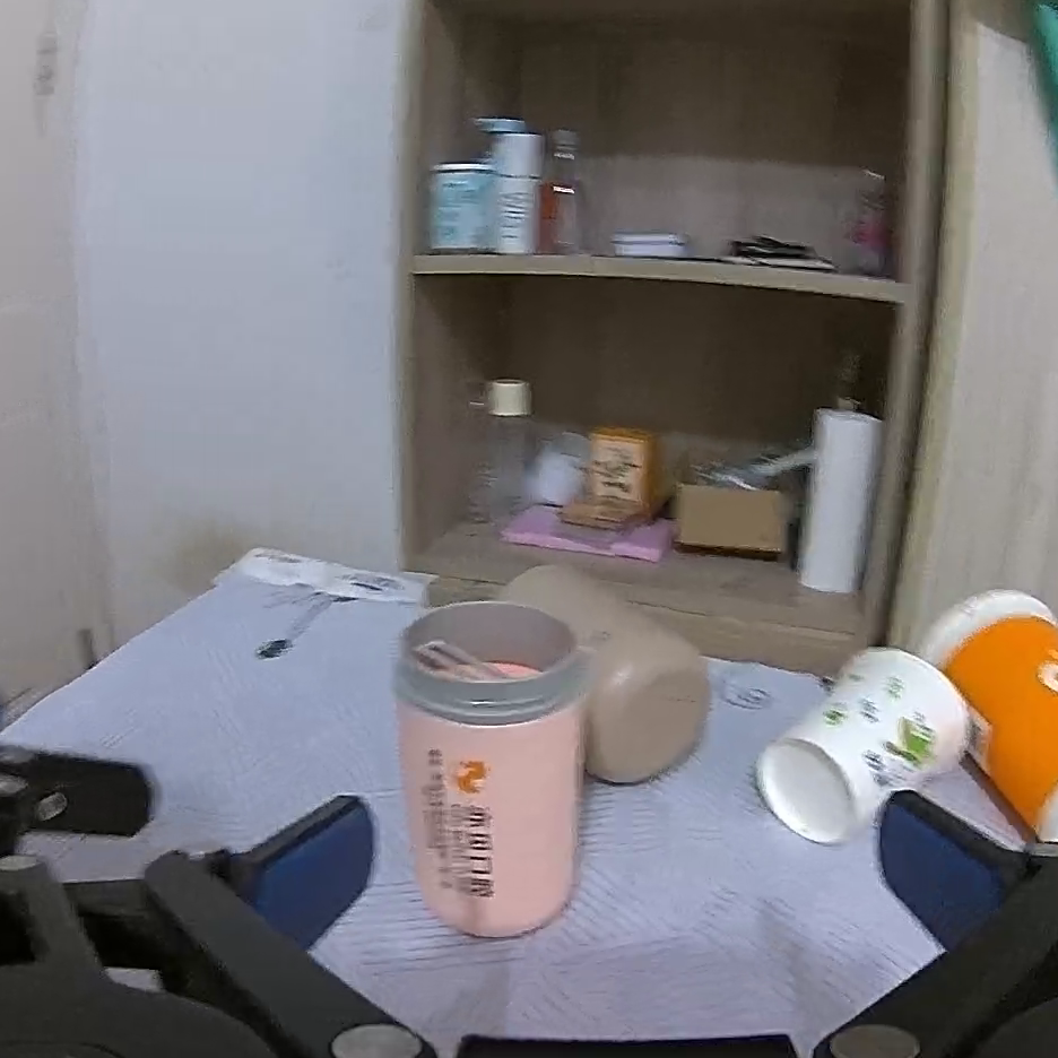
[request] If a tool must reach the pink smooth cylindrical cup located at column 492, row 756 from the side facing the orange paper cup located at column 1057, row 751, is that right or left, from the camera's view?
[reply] right
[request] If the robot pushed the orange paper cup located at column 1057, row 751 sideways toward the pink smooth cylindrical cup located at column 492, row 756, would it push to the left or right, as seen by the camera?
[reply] left
